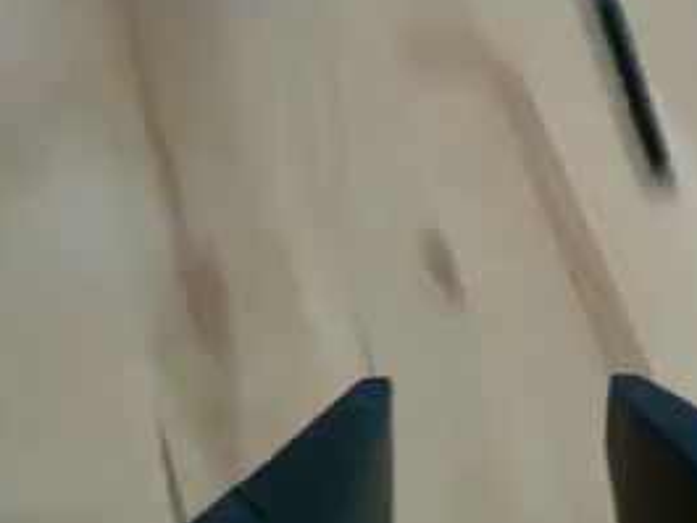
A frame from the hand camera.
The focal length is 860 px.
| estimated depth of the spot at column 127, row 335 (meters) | 0.233 |
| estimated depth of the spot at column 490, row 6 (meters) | 0.298 |
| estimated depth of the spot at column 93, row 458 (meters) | 0.217 |
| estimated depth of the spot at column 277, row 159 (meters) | 0.263 |
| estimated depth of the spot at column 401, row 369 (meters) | 0.230 |
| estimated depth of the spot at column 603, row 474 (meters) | 0.217 |
